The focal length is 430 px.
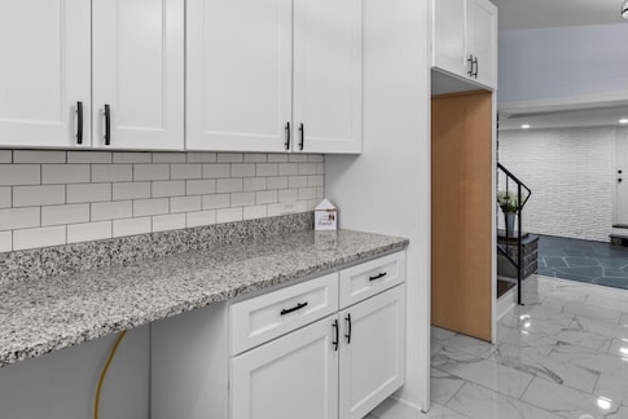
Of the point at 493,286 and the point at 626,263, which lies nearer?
the point at 493,286

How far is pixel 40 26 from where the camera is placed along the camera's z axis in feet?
4.35

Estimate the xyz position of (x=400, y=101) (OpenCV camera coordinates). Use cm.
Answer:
(47, -58, 226)

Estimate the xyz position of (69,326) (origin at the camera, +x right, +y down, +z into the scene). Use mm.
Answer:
(-616, 295, 1181)

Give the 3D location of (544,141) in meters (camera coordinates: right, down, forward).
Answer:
(4.69, -1.38, 8.37)

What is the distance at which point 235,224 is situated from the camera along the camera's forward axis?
224cm

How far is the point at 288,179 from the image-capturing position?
2.52 meters

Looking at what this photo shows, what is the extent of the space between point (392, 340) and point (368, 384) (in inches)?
10.4

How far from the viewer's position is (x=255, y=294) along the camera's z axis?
1572 millimetres

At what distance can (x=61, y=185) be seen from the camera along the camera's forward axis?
170cm

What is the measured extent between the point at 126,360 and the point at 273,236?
890mm

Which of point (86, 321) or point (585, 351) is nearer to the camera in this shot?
point (86, 321)

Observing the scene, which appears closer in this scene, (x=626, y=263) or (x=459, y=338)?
(x=459, y=338)

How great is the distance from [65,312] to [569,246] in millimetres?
7933

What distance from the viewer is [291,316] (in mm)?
1707

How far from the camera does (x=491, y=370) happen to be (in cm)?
271

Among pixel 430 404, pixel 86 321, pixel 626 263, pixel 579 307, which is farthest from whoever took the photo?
pixel 626 263

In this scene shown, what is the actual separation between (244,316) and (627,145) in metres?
8.64

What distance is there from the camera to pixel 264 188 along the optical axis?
2413 mm

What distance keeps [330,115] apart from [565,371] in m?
2.16

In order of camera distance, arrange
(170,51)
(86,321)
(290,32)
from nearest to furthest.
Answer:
(86,321) < (170,51) < (290,32)

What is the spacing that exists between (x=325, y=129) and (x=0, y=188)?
4.38 feet

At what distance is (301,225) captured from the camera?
2.58 m
